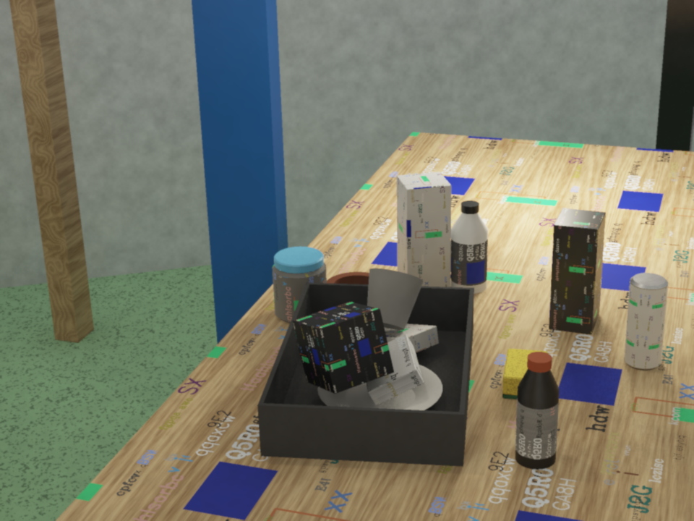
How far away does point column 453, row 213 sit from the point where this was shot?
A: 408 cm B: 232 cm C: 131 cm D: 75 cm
B
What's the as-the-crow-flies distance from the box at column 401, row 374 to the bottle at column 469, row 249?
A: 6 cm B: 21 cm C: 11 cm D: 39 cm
D
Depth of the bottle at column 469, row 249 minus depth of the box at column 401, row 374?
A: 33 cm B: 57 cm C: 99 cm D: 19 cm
A
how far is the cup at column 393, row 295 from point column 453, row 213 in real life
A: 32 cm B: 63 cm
B
